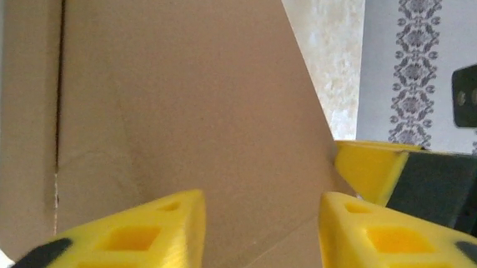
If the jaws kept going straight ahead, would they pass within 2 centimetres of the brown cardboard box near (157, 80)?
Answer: No
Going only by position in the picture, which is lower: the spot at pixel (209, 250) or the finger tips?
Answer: The spot at pixel (209, 250)
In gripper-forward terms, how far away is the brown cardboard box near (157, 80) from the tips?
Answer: 4.4 centimetres
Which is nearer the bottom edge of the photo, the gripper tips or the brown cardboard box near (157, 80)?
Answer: The gripper tips
